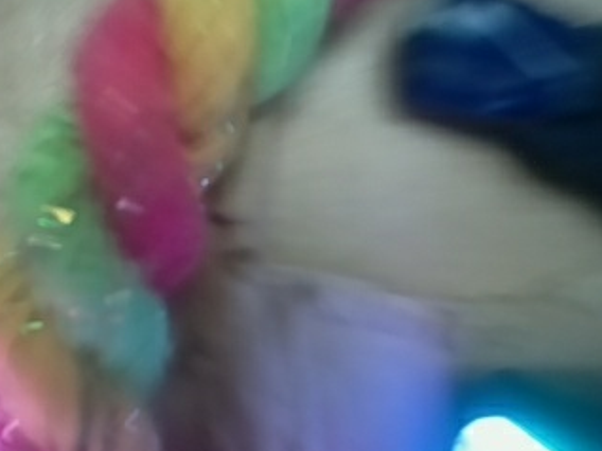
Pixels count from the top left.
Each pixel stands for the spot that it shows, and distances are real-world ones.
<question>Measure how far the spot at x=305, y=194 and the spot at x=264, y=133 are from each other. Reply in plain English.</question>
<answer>0.9 cm or so.</answer>
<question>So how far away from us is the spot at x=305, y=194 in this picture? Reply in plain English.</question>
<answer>It's about 8.2 cm away.</answer>
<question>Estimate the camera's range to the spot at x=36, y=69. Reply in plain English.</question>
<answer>Roughly 7.4 cm.</answer>
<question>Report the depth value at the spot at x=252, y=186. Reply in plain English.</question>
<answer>Roughly 8.1 cm.</answer>
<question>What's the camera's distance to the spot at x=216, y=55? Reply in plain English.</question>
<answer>Estimated at 7.1 cm.</answer>
